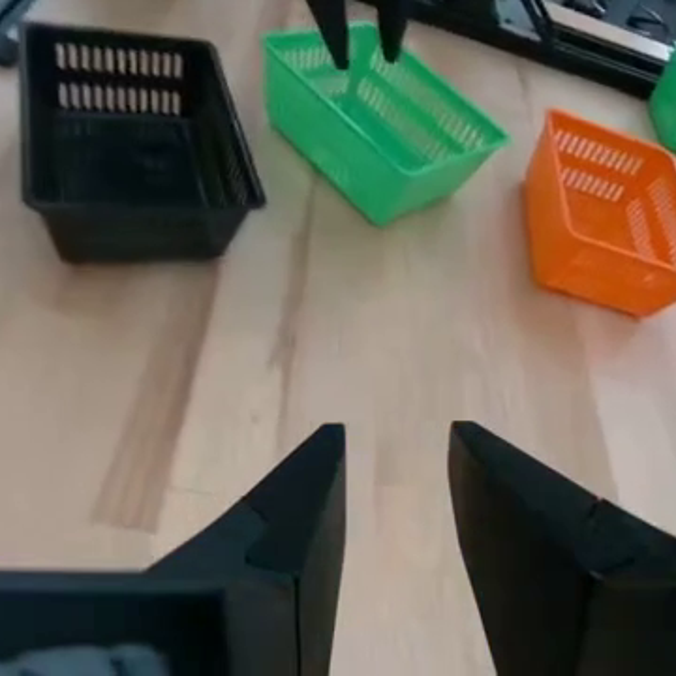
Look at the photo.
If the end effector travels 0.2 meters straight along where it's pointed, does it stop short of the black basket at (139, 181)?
yes

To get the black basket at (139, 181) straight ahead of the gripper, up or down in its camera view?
up

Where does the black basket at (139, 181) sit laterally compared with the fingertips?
0.129 meters left

